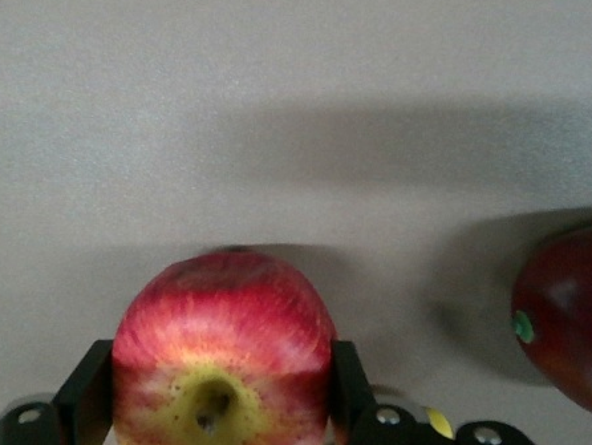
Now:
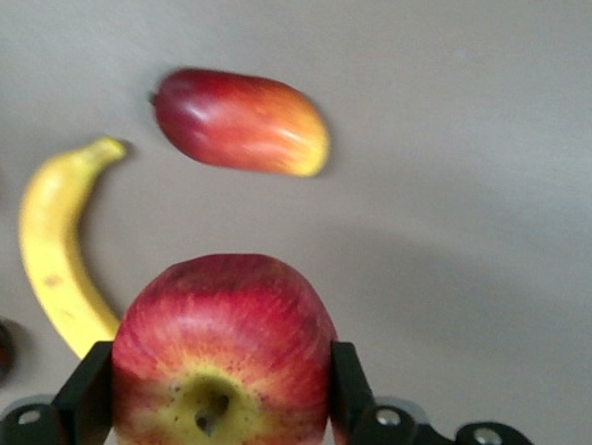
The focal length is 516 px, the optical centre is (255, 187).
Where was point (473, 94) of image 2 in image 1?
out of view
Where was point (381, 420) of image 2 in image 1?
on the gripper
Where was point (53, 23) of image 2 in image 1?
[231, 203]
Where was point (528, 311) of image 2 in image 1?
out of view
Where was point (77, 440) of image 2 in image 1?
on the gripper
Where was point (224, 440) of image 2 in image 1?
moved
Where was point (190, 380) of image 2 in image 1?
moved
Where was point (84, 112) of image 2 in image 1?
hidden
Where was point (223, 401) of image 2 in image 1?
moved
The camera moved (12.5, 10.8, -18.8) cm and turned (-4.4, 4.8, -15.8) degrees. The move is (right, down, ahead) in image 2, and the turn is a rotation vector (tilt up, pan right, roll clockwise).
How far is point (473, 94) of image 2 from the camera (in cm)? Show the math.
Match in image 1: out of view, so can't triangulate
Depth: about 37.0 cm
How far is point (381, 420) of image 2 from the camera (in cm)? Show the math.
Match in image 1: it moves with the camera, so can't triangulate
Depth: about 11.3 cm
